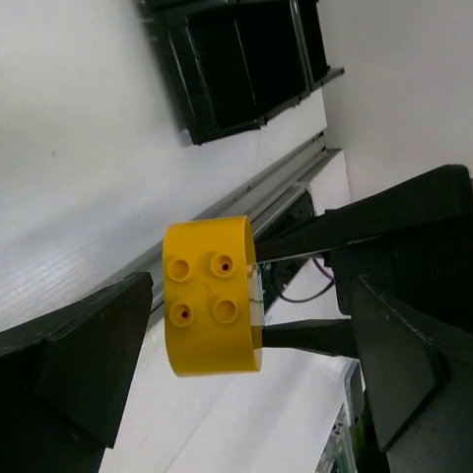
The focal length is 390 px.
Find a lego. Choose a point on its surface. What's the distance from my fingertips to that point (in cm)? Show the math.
Where the fingertips would meet: at (248, 283), depth: about 14.9 cm
Lego: at (215, 314), depth: about 14.7 cm
Forward = object depth - fingertip depth = 14.7 - 14.9 = -0.2 cm
Right of the fingertips: about -1.2 cm
Down from the fingertips: about 1.2 cm
Distance = sqrt(forward^2 + right^2 + down^2) = sqrt((-0.2)^2 + (-1.2)^2 + 1.2^2) = 1.7 cm
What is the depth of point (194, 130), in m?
0.377
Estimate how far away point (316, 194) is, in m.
0.687
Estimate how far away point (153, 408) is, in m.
0.372
